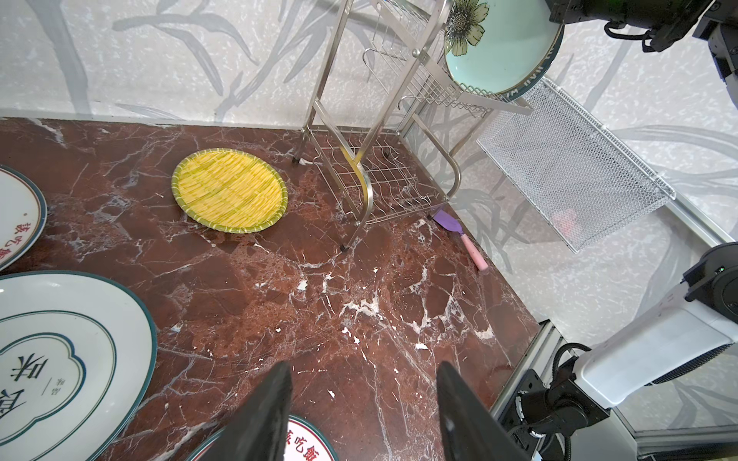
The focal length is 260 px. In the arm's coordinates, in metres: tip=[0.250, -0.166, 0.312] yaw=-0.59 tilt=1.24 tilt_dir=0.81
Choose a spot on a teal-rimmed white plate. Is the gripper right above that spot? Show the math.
Teal-rimmed white plate: at (306, 439)
Spot straight below the gripper: (243, 449)
Offset right in the picture ≈ 0.066 m
Offset up in the picture ≈ 0.009 m
Picture right, in the arm's axes = (cos(yaw), sin(yaw)) = (cos(-0.59), sin(-0.59)) = (0.831, -0.556)
Picture up, in the arm's axes = (-sin(yaw), cos(yaw)) = (0.556, 0.831)
Move = offset right × picture right + offset up × picture up = 0.066 × (0.831, -0.556) + 0.009 × (0.556, 0.831) = (0.060, -0.029) m
New position = tip + move = (0.250, -0.166) + (0.060, -0.029) = (0.310, -0.195) m
Distance to move = √(0.060² + (-0.029)²) = 0.067 m
Lined up (within 0.02 m)? 0.067 ≥ 0.02, so no
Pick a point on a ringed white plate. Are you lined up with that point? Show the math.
Ringed white plate: at (78, 332)
Spot straight below the gripper: (243, 449)
Offset right in the picture ≈ -0.195 m
Offset up in the picture ≈ 0.087 m
Picture right, in the arm's axes = (cos(yaw), sin(yaw)) = (cos(-0.59), sin(-0.59)) = (0.831, -0.556)
Picture up, in the arm's axes = (-sin(yaw), cos(yaw)) = (0.556, 0.831)
Move = offset right × picture right + offset up × picture up = -0.195 × (0.831, -0.556) + 0.087 × (0.556, 0.831) = (-0.114, 0.181) m
New position = tip + move = (0.250, -0.166) + (-0.114, 0.181) = (0.136, 0.015) m
Distance to move = √((-0.114)² + 0.181²) = 0.214 m
Lined up (within 0.02 m)? 0.214 ≥ 0.02, so no
